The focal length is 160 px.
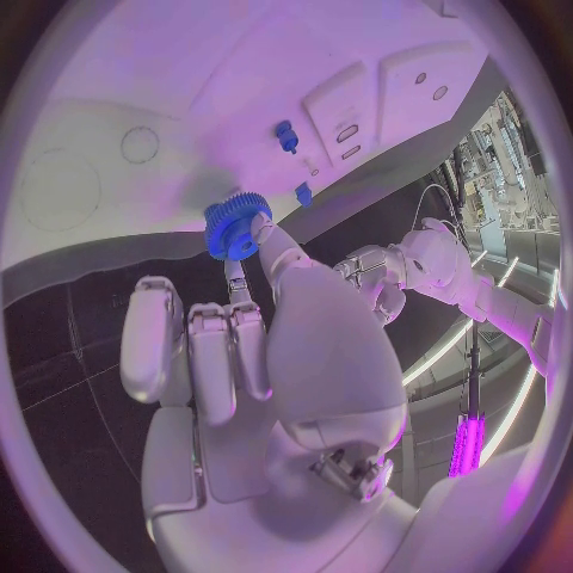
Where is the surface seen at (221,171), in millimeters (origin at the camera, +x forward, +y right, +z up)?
(120, -52, 79)

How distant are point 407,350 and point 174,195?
1.40m

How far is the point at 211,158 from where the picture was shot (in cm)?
10.1

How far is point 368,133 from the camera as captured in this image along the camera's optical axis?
0.13 m

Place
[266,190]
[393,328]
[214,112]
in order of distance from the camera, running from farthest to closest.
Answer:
[393,328] → [266,190] → [214,112]

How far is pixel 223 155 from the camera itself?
0.11m

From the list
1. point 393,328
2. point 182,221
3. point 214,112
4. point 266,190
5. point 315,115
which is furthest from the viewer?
point 393,328

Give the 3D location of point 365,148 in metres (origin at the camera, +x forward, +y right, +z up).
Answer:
(0.159, 0.107, 0.140)

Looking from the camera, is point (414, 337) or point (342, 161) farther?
point (414, 337)

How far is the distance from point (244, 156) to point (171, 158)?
59mm

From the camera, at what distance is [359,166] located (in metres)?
0.22

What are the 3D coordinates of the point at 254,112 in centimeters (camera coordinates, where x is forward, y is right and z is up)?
(8.3, -1.8, 9.3)

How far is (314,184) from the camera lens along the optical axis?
224 millimetres

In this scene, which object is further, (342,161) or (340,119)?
(342,161)

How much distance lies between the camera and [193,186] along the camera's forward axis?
118mm

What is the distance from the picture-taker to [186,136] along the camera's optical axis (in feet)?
0.24

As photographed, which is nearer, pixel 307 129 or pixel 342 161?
pixel 307 129

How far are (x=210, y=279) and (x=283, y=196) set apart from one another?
1.897 feet

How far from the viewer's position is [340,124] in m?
0.11

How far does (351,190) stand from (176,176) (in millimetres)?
337

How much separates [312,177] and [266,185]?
70mm

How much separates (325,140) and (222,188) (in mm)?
106

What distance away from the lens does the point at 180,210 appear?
5.31 inches
